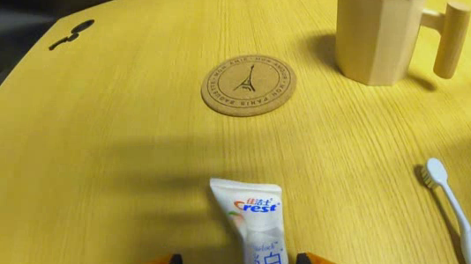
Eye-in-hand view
Could you tell me the width of the coaster? Answer in meters. Roughly is fine. Just the number.
0.09
Is the coaster nearer the camera than the toothbrush, or is it the reverse?
toothbrush
For the log: distance between the toothbrush at x=434, y=175 and the coaster at x=250, y=83? Answer in meters. Roughly is fine. Just the number.
0.19
